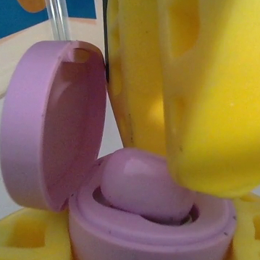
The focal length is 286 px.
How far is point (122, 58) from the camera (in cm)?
8.2
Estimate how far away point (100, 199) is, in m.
0.061
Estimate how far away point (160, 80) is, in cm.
7.9
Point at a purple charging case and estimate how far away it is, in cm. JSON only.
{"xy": [148, 232], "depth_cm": 5.0}
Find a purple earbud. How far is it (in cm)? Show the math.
Location: (145, 186)
Edge pixels: (103, 170), (195, 201)
Size in pixels = sqrt((195 - 103)^2 + (201 - 170)^2) = 97 px
True size ≈ 2.0 cm
Distance = focal length * true size / size in pixels = 286 * 2.0 / 97 = 5.9 cm
